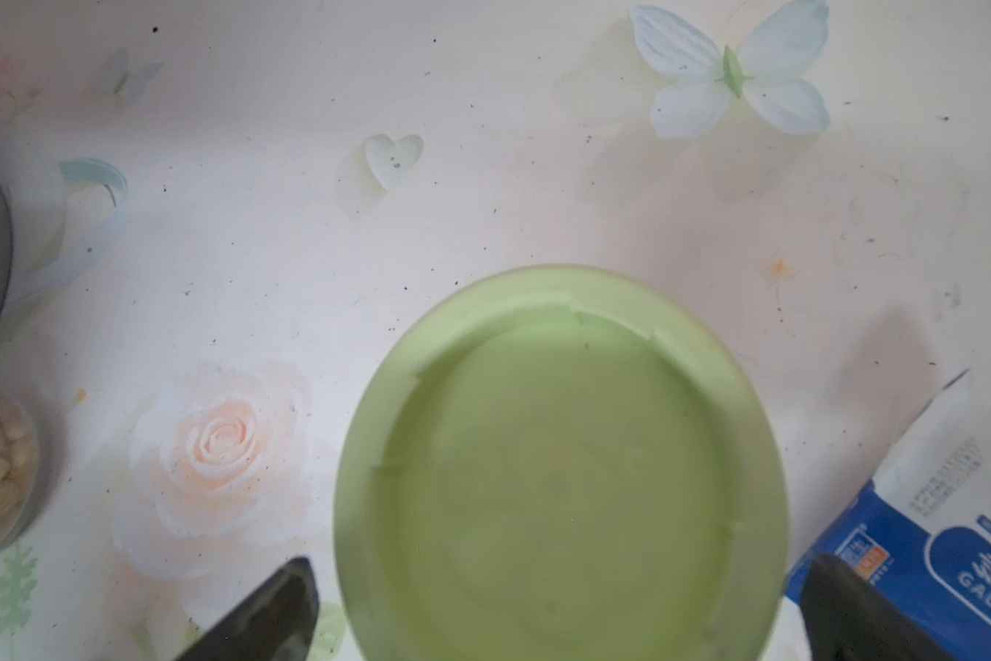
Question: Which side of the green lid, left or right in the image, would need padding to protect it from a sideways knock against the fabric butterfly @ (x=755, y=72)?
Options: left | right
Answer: right

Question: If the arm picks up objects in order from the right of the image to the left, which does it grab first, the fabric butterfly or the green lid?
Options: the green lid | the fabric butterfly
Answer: the fabric butterfly

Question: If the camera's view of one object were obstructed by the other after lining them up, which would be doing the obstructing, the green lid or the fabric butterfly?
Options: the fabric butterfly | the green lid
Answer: the green lid

